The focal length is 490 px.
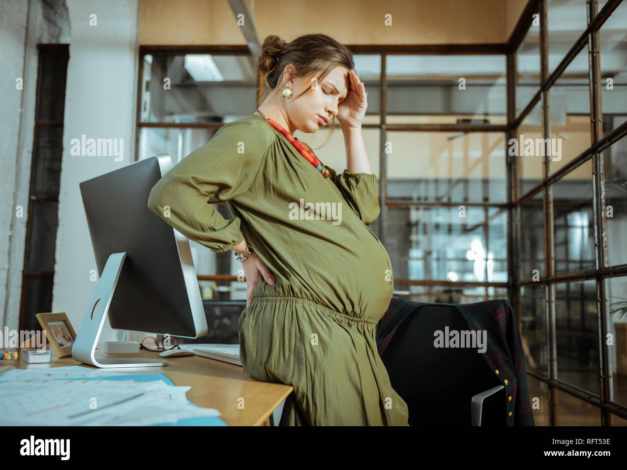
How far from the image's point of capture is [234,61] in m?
4.17

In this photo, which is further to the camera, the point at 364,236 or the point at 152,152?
the point at 152,152

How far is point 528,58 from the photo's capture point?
3510 millimetres

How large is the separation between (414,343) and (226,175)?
1.00m

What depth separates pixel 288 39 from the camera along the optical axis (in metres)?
4.17

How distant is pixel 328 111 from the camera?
1024mm

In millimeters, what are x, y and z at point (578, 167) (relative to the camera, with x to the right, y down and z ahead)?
(1385, -351, 2554)

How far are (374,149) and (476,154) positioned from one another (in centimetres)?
81

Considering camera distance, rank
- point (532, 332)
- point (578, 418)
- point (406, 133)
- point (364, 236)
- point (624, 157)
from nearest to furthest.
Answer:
point (364, 236) < point (624, 157) < point (578, 418) < point (532, 332) < point (406, 133)

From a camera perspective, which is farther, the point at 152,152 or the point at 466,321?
the point at 152,152

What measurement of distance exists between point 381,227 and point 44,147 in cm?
296

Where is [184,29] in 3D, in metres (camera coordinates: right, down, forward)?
(-1.10, -1.75, 4.17)

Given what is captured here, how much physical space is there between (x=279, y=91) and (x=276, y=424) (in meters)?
0.99

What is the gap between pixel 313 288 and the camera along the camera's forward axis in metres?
0.88

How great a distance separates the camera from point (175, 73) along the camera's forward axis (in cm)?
417

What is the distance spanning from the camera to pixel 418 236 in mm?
3890

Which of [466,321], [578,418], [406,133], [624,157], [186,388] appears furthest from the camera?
[406,133]

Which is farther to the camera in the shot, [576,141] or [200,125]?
[200,125]

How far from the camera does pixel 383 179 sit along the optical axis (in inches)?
156

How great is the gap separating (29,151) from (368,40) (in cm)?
302

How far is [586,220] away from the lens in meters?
2.44

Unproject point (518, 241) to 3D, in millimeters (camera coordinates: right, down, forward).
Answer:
(1564, 47, 3731)

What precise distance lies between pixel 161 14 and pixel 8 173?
6.01 feet
